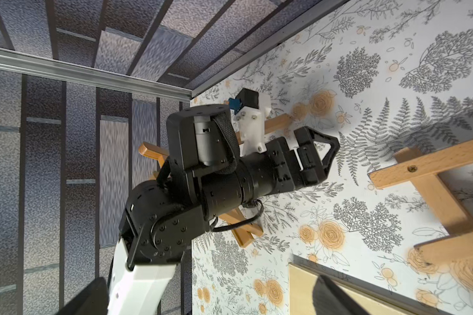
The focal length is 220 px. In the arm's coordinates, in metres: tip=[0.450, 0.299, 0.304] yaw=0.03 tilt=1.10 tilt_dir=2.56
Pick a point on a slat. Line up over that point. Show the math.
Slat: pixel (392, 175)
Spot straight below the gripper: (427, 224)
Gap right in the image ≈ -0.015 m
Gap up in the image ≈ 0.051 m
Image right, in the arm's axes = (cos(yaw), sin(yaw)) = (cos(0.03), sin(0.03)) = (1.000, 0.030)
Image up, in the arm's axes = (-sin(yaw), cos(yaw)) = (-0.030, 1.000)
Move = gap right × image right + gap up × image up = -0.015 × (1.000, 0.030) + 0.051 × (-0.030, 1.000) = (-0.017, 0.051) m
Goal = tip + move = (0.450, 0.299) + (-0.017, 0.051) = (0.433, 0.350) m
Distance to move = √((-0.017)² + 0.051²) = 0.054 m
Lined up before the move (within 0.02 m)? 0.054 ≥ 0.02, so no
